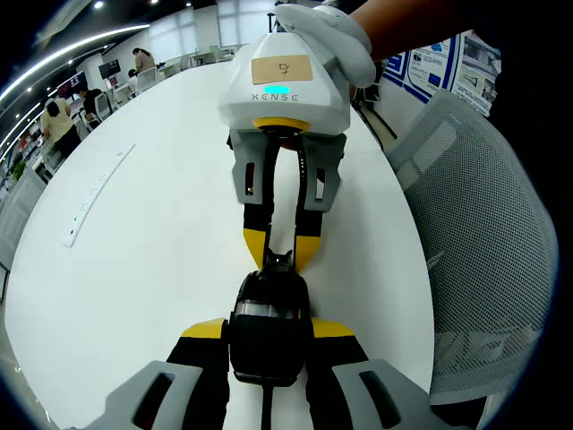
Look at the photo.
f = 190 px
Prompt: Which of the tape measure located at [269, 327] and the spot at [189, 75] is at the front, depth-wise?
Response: The tape measure located at [269, 327].

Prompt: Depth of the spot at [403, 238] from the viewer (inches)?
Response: 8.3in.

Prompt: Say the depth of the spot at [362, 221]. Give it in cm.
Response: 22.5cm.

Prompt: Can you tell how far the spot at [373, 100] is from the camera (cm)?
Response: 194.2cm.

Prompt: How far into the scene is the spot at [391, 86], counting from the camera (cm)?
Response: 150.0cm.

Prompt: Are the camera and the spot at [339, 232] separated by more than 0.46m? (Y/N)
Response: N.

